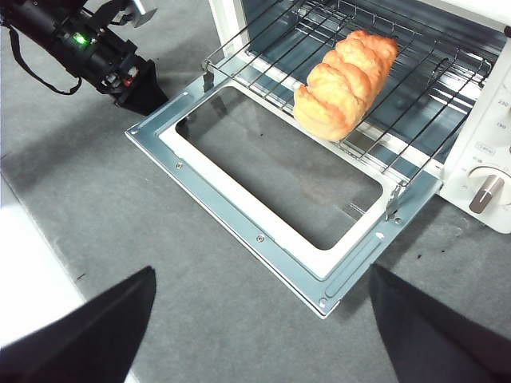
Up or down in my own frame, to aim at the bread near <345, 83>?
up
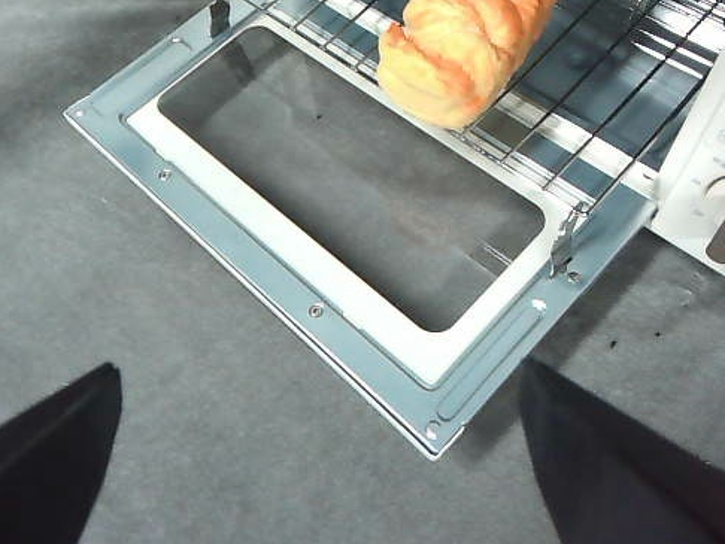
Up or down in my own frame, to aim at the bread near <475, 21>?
up
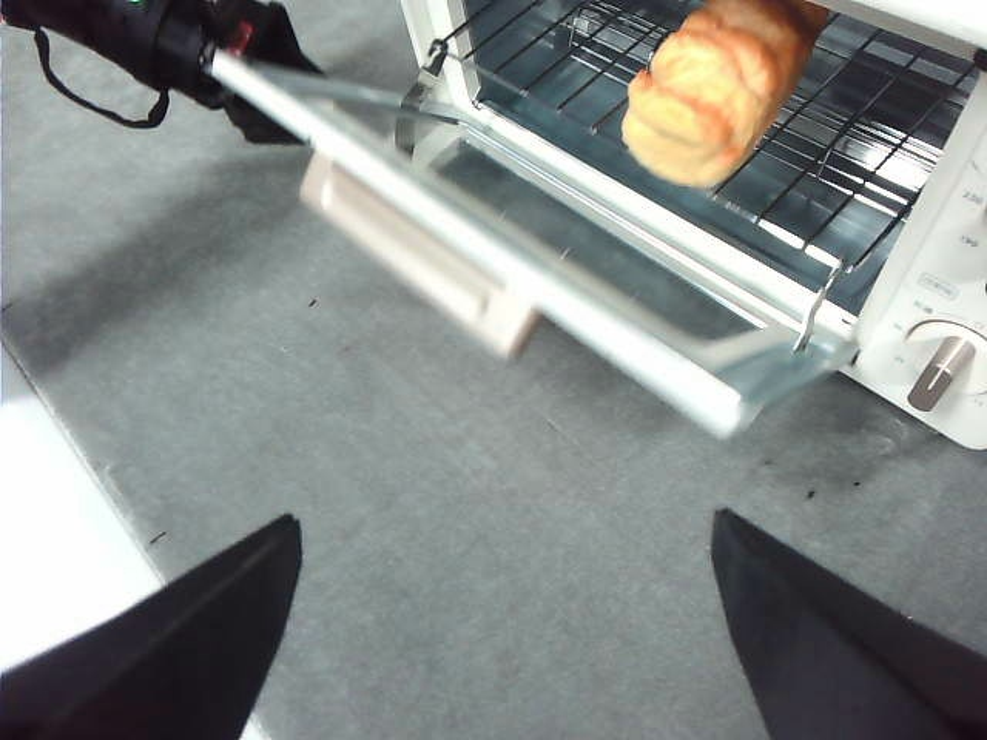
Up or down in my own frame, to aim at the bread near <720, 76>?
up
